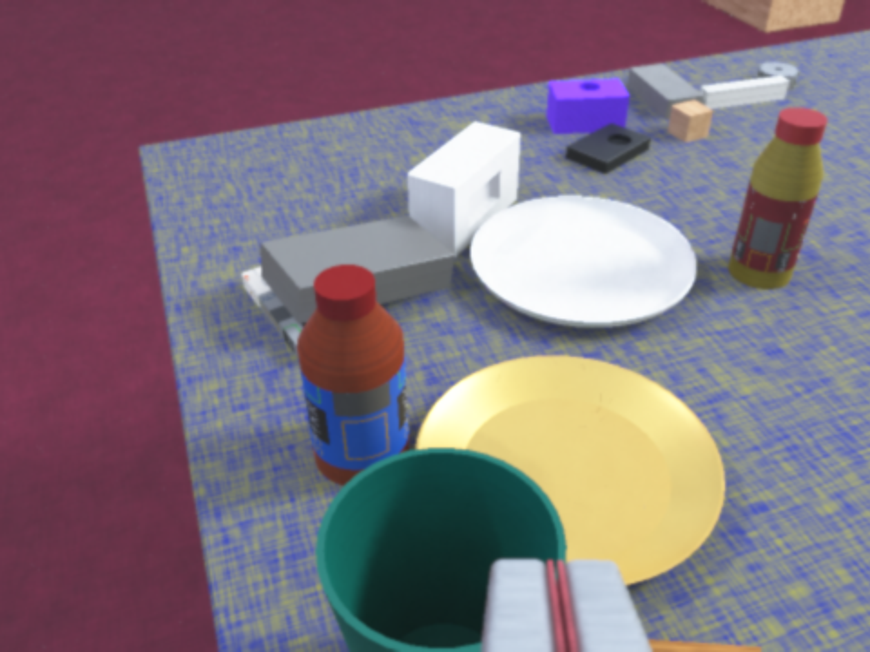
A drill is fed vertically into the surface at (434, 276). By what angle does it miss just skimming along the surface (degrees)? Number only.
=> 0
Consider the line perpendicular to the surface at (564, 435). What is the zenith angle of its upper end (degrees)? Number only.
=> 0
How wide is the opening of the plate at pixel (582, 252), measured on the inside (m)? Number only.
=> 0.162
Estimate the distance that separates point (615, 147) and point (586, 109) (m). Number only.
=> 0.062
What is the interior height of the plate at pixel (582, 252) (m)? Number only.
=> 0.014
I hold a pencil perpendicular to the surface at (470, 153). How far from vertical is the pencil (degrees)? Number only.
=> 0
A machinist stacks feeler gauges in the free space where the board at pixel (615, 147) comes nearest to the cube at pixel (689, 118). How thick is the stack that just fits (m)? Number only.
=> 0.040
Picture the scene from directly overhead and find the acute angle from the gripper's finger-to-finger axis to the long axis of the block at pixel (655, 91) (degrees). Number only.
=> 73
